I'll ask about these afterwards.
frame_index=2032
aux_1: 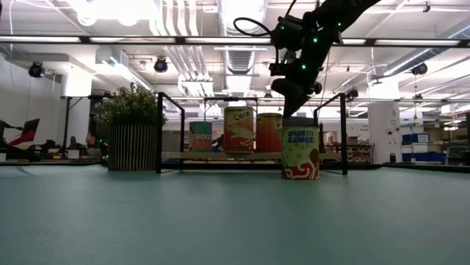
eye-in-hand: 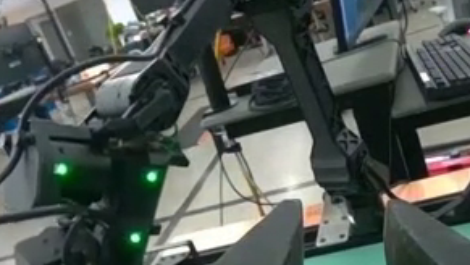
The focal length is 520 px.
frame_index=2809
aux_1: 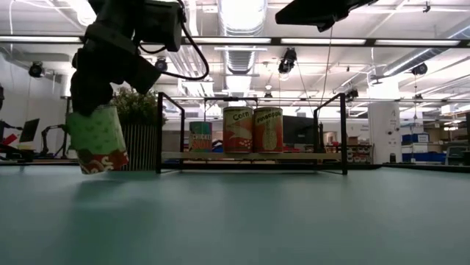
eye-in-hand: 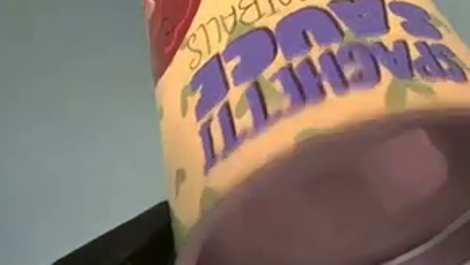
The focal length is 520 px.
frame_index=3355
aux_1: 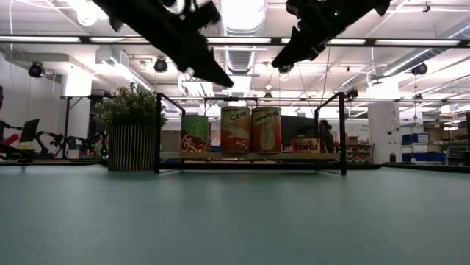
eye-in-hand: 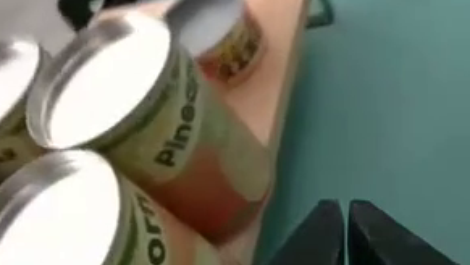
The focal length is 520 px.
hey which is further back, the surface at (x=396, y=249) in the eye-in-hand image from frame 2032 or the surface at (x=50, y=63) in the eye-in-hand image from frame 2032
That would be the surface at (x=50, y=63) in the eye-in-hand image from frame 2032.

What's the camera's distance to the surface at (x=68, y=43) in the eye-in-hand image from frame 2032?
Around 545.4 centimetres.

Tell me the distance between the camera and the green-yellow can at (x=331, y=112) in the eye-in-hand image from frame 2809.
About 6.8 centimetres from the camera.

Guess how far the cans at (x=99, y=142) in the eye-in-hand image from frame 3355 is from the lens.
Maybe 19.5 centimetres.

